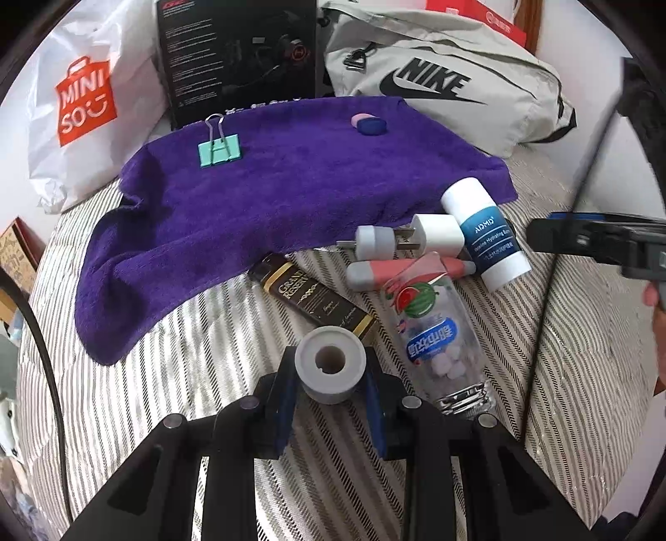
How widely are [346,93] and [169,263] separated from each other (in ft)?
1.154

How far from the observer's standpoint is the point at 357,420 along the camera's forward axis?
110 millimetres

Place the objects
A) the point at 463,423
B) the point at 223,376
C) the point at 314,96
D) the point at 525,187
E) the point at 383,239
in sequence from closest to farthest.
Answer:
1. the point at 463,423
2. the point at 223,376
3. the point at 383,239
4. the point at 525,187
5. the point at 314,96

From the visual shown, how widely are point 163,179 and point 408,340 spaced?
26.6 centimetres

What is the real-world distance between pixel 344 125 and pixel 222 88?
0.178 m

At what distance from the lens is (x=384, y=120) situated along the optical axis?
0.274 meters

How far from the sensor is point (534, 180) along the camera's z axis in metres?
0.259

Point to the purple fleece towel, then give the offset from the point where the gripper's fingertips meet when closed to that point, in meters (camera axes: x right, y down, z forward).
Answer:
(266, 195), offset (-0.049, -0.109, 0.058)

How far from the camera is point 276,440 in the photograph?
64mm

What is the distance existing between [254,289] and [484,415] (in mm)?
134

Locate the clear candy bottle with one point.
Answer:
[437, 337]

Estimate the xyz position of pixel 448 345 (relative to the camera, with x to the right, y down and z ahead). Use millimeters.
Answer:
(52, 25, 101)

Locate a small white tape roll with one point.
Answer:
[330, 370]

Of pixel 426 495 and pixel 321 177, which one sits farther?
pixel 321 177

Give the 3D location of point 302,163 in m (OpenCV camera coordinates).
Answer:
(-0.024, -0.115, 0.215)

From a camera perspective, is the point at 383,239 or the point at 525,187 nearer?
the point at 383,239

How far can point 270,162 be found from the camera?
0.217 meters

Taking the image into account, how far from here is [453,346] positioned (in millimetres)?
100

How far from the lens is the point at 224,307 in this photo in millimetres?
142

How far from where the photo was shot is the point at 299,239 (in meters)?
0.149
